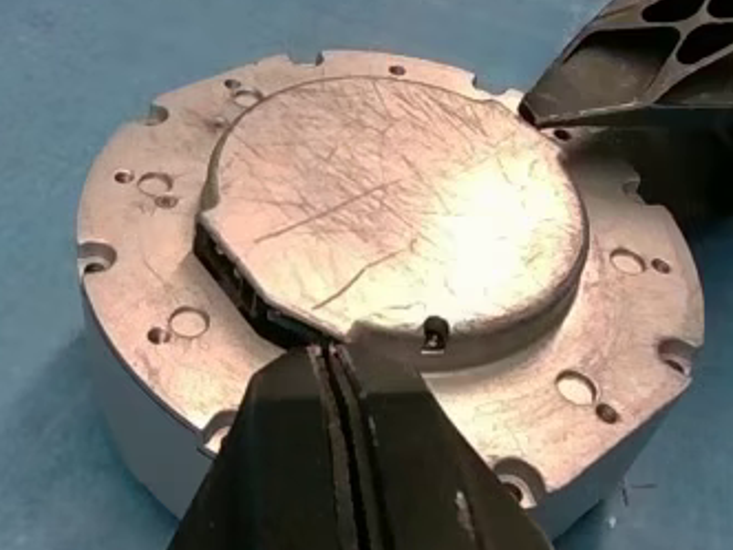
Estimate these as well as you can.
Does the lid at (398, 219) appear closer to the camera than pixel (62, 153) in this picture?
yep
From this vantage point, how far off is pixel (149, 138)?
13.7 centimeters
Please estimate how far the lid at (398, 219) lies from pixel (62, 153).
10.5 centimeters
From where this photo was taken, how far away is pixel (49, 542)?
12.4 centimeters
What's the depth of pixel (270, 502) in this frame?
6.9 centimeters
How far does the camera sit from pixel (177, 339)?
11.0 centimeters
